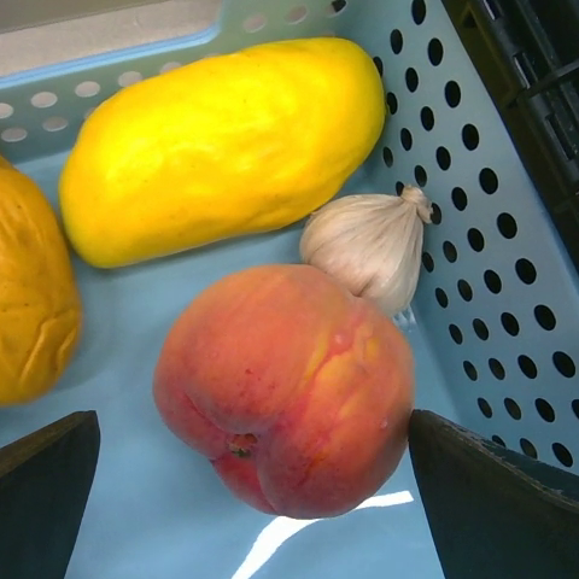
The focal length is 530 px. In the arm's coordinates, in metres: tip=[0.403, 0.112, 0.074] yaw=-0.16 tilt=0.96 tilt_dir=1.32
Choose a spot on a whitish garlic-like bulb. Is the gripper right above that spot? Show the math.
Whitish garlic-like bulb: pixel (362, 232)
Where the gripper would land: (252, 425)
Error right in the image ≈ 0.039 m
Error up in the image ≈ 0.061 m
Image right, in the arm's axes = (cos(yaw), sin(yaw)) = (cos(-0.16), sin(-0.16)) = (0.987, -0.159)
Image up, in the arm's axes = (-sin(yaw), cos(yaw)) = (0.159, 0.987)
Move = error right * image right + error up * image up = 0.039 * (0.987, -0.159) + 0.061 * (0.159, 0.987) = (0.048, 0.054) m
New position = tip + move = (0.403, 0.112) + (0.048, 0.054) = (0.451, 0.166) m
Length of the move = sqrt(0.048^2 + 0.054^2) = 0.072 m
Lined up (within 0.02 m)? 0.072 >= 0.02, so no
